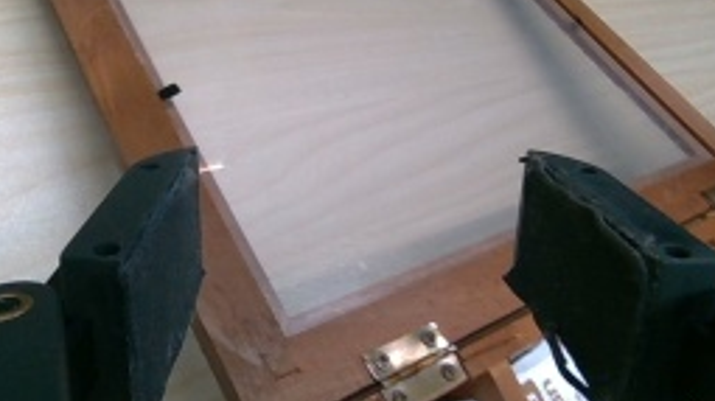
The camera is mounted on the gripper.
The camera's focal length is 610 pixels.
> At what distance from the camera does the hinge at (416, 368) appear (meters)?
0.145 meters
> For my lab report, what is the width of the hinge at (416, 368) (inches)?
0.6 inches
